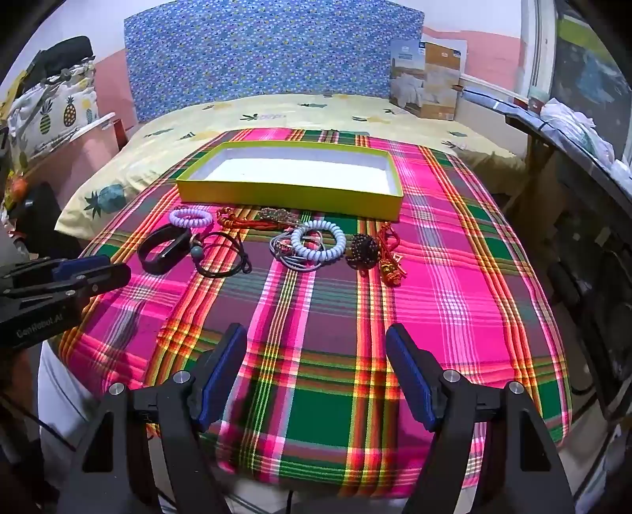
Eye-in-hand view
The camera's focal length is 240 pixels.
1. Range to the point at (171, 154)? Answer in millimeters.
Around 592 millimeters
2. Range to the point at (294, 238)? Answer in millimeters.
Around 225 millimeters
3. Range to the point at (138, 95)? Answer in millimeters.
Around 921 millimeters
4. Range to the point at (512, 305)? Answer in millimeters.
Around 184 millimeters
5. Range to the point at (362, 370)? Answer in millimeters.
Around 147 millimeters
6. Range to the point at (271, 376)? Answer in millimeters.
Around 143 millimeters
